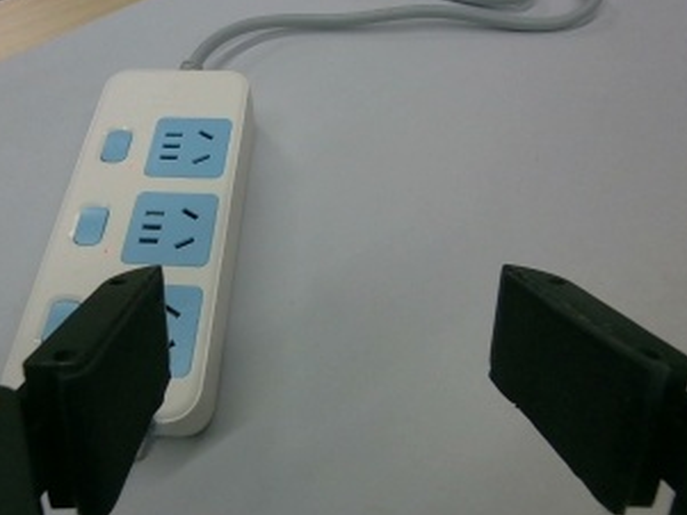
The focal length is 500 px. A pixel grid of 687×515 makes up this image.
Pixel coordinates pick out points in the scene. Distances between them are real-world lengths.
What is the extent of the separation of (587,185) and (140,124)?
21.2 centimetres

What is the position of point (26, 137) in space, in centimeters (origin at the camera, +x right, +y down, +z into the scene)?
(-16.8, -6.4, 24.6)

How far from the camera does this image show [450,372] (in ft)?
0.655

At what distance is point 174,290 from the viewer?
0.576ft

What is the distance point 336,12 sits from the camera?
1.012 feet

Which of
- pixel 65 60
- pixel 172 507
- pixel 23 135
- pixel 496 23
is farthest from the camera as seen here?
pixel 496 23

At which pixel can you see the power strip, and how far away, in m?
(151, 229), 0.190 m

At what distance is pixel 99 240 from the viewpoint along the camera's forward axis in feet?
0.604

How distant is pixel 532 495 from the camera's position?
0.180 meters

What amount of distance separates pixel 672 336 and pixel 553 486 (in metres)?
0.083

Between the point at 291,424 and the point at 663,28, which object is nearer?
the point at 291,424

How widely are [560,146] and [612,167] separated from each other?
26 millimetres

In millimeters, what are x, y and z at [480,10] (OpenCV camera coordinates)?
(81, -148, 307)

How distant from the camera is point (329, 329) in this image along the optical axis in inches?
8.05

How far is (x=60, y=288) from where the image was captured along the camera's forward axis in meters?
0.174

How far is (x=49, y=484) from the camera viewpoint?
6.6 centimetres

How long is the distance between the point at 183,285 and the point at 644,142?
0.239 metres

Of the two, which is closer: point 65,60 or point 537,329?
point 537,329
